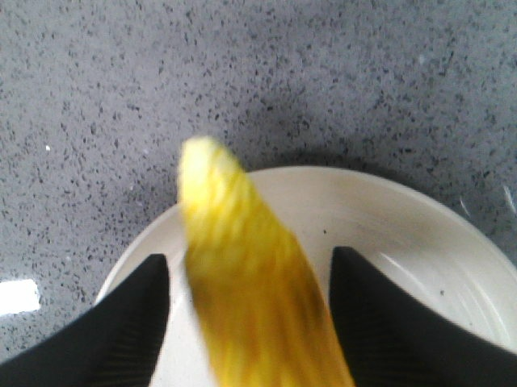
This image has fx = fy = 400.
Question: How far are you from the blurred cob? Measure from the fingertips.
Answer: 16 millimeters

